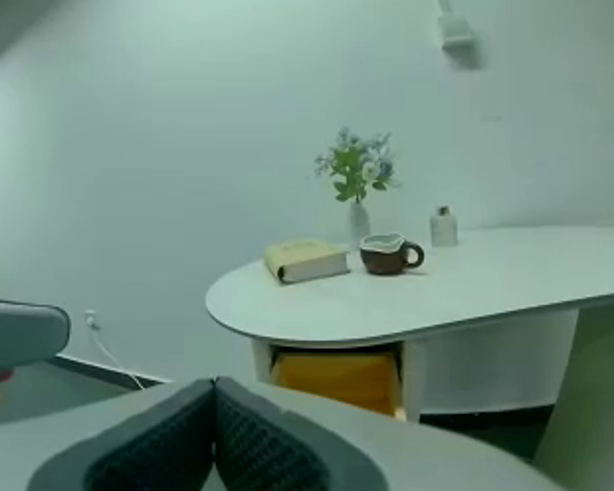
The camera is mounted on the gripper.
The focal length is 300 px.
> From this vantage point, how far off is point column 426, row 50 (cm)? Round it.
Close to 82 cm.
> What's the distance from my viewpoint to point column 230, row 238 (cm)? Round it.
Estimated at 106 cm.
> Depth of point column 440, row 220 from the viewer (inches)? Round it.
That's 30 in.
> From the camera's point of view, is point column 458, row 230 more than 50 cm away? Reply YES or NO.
YES
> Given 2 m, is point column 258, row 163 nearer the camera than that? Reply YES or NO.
YES
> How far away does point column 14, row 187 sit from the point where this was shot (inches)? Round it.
Roughly 49 in from the viewpoint.
